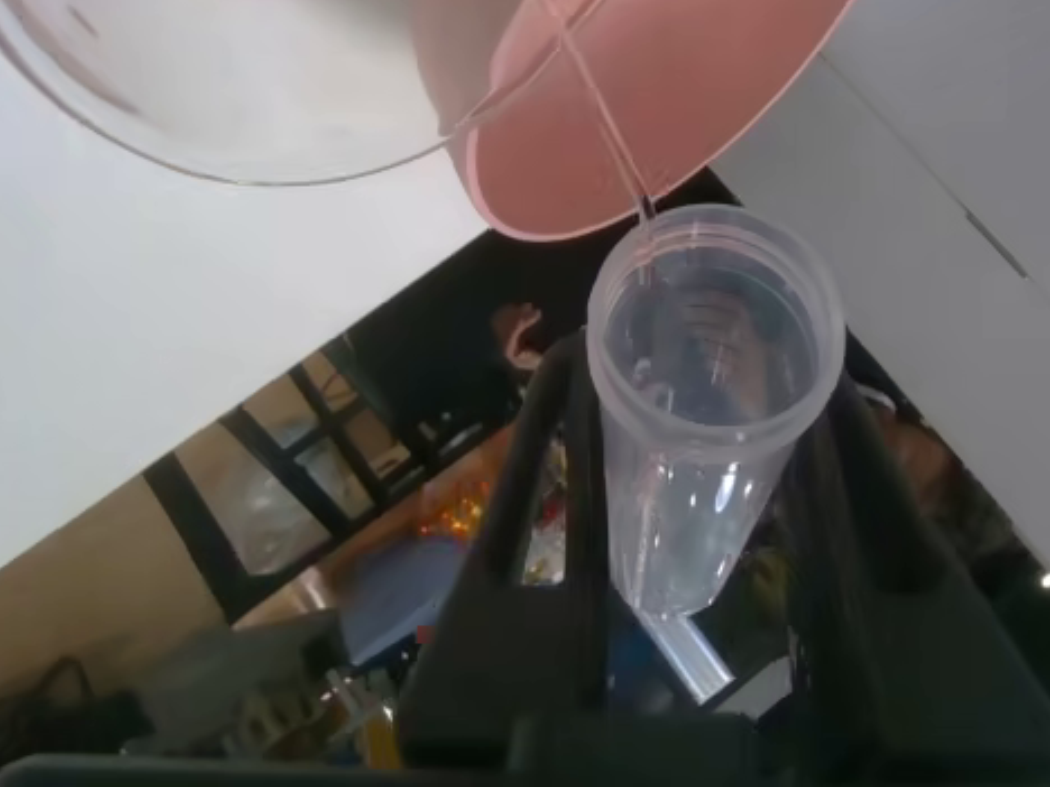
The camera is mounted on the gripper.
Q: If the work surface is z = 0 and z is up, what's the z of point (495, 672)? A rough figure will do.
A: Around 17 centimetres
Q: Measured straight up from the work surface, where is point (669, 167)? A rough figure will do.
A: Around 7 centimetres
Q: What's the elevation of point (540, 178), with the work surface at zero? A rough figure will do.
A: Around 6 centimetres
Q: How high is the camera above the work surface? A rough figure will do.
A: Around 17 centimetres
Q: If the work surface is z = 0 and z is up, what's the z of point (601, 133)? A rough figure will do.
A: Around 5 centimetres
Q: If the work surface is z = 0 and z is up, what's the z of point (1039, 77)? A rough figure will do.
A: Around 12 centimetres
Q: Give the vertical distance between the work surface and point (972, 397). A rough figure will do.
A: Around 22 centimetres
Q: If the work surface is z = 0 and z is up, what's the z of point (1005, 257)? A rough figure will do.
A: Around 17 centimetres
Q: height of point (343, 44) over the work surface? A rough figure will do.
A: Around 0 centimetres
